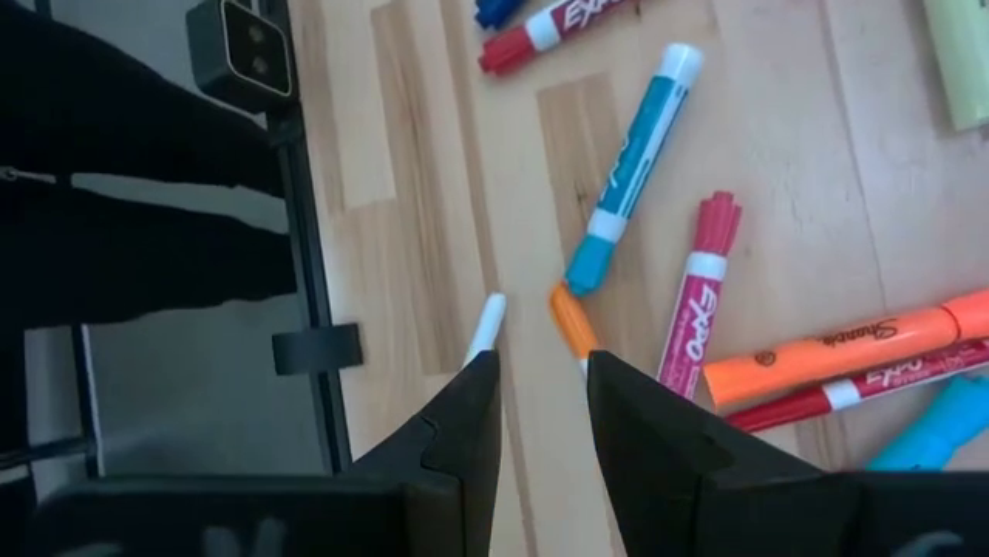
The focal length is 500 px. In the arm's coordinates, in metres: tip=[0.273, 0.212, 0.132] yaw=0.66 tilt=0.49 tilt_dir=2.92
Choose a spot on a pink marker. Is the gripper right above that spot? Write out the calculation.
Pink marker: pixel (677, 372)
Where the gripper would land: (612, 322)
Offset right in the picture ≈ 0.030 m
Offset up in the picture ≈ -0.020 m
Picture right, in the arm's axes = (cos(yaw), sin(yaw)) = (cos(0.66), sin(0.66)) = (0.790, 0.613)
Picture up, in the arm's axes = (-sin(yaw), cos(yaw)) = (-0.613, 0.790)
Move = offset right * picture right + offset up * picture up = 0.030 * (0.790, 0.613) + (-0.020) * (-0.613, 0.790) = (0.036, 0.003) m
New position = tip + move = (0.273, 0.212) + (0.036, 0.003) = (0.309, 0.215) m
Length of the move = sqrt(0.036^2 + 0.003^2) = 0.036 m
Lined up (within 0.02 m)? 0.036 >= 0.02, so no
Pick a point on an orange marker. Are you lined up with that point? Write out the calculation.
Orange marker: pixel (881, 341)
Where the gripper would land: (612, 322)
Offset right in the picture ≈ 0.107 m
Offset up in the picture ≈ -0.004 m
Picture right, in the arm's axes = (cos(yaw), sin(yaw)) = (cos(0.66), sin(0.66)) = (0.790, 0.613)
Picture up, in the arm's axes = (-sin(yaw), cos(yaw)) = (-0.613, 0.790)
Move = offset right * picture right + offset up * picture up = 0.107 * (0.790, 0.613) + (-0.004) * (-0.613, 0.790) = (0.087, 0.062) m
New position = tip + move = (0.273, 0.212) + (0.087, 0.062) = (0.360, 0.274) m
Length of the move = sqrt(0.087^2 + 0.062^2) = 0.107 m
Lined up (within 0.02 m)? 0.107 >= 0.02, so no
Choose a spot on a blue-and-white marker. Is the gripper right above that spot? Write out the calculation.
Blue-and-white marker: pixel (674, 78)
Where the gripper would land: (612, 322)
Offset right in the picture ≈ 0.029 m
Offset up in the picture ≈ 0.111 m
Picture right, in the arm's axes = (cos(yaw), sin(yaw)) = (cos(0.66), sin(0.66)) = (0.790, 0.613)
Picture up, in the arm's axes = (-sin(yaw), cos(yaw)) = (-0.613, 0.790)
Move = offset right * picture right + offset up * picture up = 0.029 * (0.790, 0.613) + 0.111 * (-0.613, 0.790) = (-0.045, 0.105) m
New position = tip + move = (0.273, 0.212) + (-0.045, 0.105) = (0.228, 0.317) m
Length of the move = sqrt((-0.045)^2 + 0.105^2) = 0.114 m
Lined up (within 0.02 m)? 0.114 >= 0.02, so no
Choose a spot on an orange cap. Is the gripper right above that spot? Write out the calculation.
Orange cap: pixel (966, 308)
Where the gripper would land: (612, 322)
Offset right in the picture ≈ 0.136 m
Offset up in the picture ≈ 0.009 m
Picture right, in the arm's axes = (cos(yaw), sin(yaw)) = (cos(0.66), sin(0.66)) = (0.790, 0.613)
Picture up, in the arm's axes = (-sin(yaw), cos(yaw)) = (-0.613, 0.790)
Move = offset right * picture right + offset up * picture up = 0.136 * (0.790, 0.613) + 0.009 * (-0.613, 0.790) = (0.102, 0.090) m
New position = tip + move = (0.273, 0.212) + (0.102, 0.090) = (0.375, 0.302) m
Length of the move = sqrt(0.102^2 + 0.090^2) = 0.136 m
Lined up (within 0.02 m)? 0.136 >= 0.02, so no
